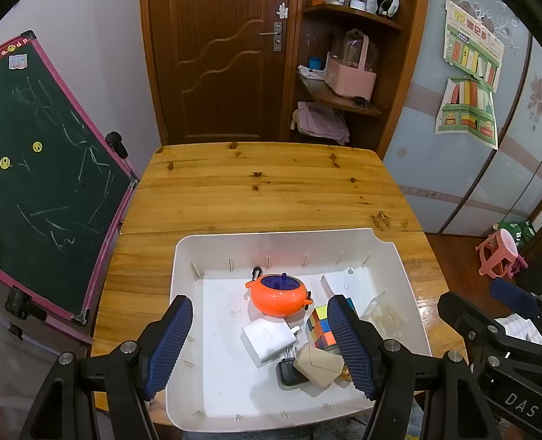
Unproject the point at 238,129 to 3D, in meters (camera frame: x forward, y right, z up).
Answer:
(1.522, -0.213, 0.625)

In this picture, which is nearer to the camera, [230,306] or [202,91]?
[230,306]

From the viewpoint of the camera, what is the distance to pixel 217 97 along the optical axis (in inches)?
52.39

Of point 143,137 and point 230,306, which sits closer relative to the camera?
point 230,306

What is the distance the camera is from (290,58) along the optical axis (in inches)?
44.60

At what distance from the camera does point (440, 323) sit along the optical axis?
0.320 meters

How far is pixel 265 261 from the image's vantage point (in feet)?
1.184

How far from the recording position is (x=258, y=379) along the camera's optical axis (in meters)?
0.259

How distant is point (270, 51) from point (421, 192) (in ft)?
3.795

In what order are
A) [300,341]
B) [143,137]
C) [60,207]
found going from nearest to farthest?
[300,341] < [60,207] < [143,137]

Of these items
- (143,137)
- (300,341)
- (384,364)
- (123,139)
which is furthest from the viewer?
(143,137)

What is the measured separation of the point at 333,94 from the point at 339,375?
1.021 metres

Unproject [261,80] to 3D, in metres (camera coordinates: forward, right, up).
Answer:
(1.258, -0.049, 0.860)

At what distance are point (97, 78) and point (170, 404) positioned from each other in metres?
1.166

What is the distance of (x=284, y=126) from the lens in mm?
1484

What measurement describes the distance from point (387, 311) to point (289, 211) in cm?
26.3

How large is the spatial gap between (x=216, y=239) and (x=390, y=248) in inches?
10.19

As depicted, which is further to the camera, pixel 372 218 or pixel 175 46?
pixel 175 46

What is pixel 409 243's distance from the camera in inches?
17.27

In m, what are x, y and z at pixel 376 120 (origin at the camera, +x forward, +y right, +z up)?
(0.889, 0.462, 0.441)

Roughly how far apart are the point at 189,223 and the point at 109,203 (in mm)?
350

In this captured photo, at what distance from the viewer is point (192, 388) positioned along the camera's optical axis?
238mm

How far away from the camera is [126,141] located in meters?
1.045
